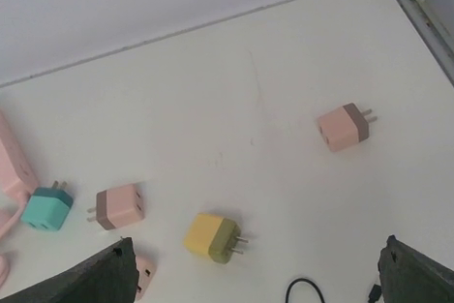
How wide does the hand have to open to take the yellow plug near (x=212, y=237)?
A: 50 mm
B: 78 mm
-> A
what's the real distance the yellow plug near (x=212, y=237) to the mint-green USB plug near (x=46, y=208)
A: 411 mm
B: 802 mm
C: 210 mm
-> C
